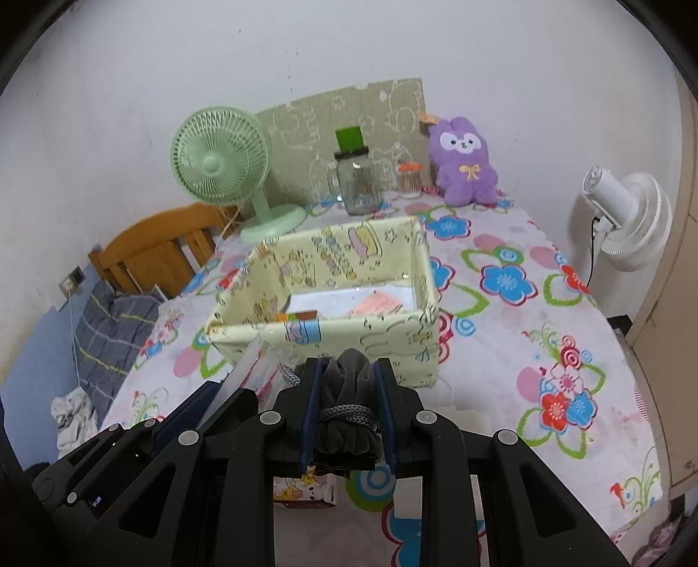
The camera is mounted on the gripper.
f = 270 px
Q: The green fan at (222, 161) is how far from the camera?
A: It's roughly 41.3cm from the lens.
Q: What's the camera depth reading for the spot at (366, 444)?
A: Around 9.9cm.
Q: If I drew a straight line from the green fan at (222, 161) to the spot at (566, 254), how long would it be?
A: roughly 99.5cm
